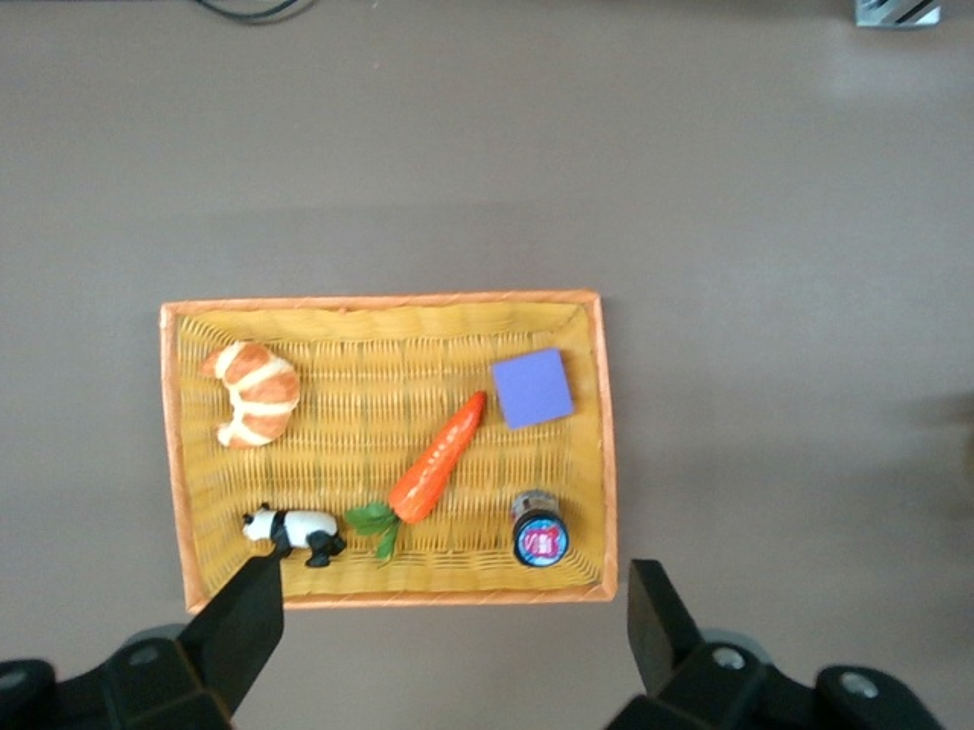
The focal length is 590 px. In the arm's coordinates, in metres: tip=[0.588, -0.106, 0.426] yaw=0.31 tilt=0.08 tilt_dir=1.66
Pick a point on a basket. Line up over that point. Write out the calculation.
Basket: pixel (387, 365)
Going straight down, the gripper lands at: (475, 433)
Gap right in the image ≈ -0.086 m
Gap up in the image ≈ 0.066 m
Image right, in the arm's axes = (cos(yaw), sin(yaw)) = (cos(0.31), sin(0.31)) = (0.952, 0.305)
Image up, in the arm's axes = (-sin(yaw), cos(yaw)) = (-0.305, 0.952)
Move = gap right × image right + gap up × image up = -0.086 × (0.952, 0.305) + 0.066 × (-0.305, 0.952) = (-0.102, 0.037) m
Target = tip + move = (0.588, -0.106) + (-0.102, 0.037) = (0.486, -0.069) m
Length of the move = √((-0.102)² + 0.037²) = 0.109 m
Lined up to begin with (within 0.02 m)? 0.109 ≥ 0.02, so no
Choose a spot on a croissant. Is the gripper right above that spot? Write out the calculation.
Croissant: pixel (259, 379)
Going straight down, the gripper lands at: (475, 433)
Gap right in the image ≈ -0.194 m
Gap up in the image ≈ 0.056 m
Image right, in the arm's axes = (cos(yaw), sin(yaw)) = (cos(0.31), sin(0.31)) = (0.952, 0.305)
Image up, in the arm's axes = (-sin(yaw), cos(yaw)) = (-0.305, 0.952)
Move = gap right × image right + gap up × image up = -0.194 × (0.952, 0.305) + 0.056 × (-0.305, 0.952) = (-0.202, -0.006) m
Target = tip + move = (0.588, -0.106) + (-0.202, -0.006) = (0.386, -0.112) m
Length of the move = √((-0.202)² + (-0.006)²) = 0.202 m
Lined up (within 0.02 m)? 0.202 ≥ 0.02, so no
